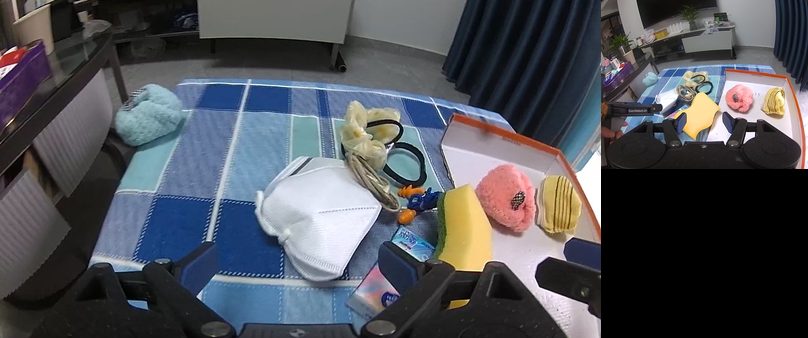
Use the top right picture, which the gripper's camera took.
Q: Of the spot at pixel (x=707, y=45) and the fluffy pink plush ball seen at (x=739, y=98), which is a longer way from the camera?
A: The spot at pixel (x=707, y=45)
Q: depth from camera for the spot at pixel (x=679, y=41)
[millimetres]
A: 1349 mm
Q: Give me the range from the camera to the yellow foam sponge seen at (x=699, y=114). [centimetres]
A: 21 cm
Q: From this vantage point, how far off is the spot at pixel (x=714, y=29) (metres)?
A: 1.07 m
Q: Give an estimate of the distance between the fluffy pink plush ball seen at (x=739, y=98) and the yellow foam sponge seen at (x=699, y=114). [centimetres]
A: 10 cm
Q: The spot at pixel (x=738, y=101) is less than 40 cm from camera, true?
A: Yes
